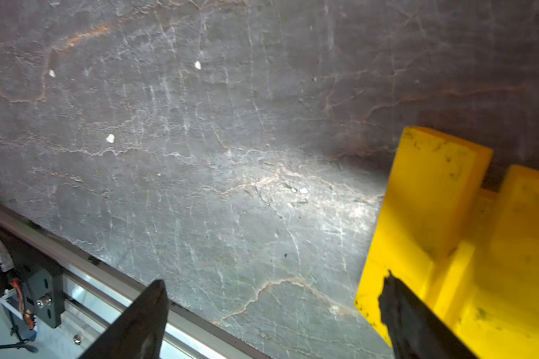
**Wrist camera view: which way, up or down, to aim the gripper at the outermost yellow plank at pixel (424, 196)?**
up

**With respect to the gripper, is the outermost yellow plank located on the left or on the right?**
right

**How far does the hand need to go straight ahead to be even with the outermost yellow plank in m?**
0.028

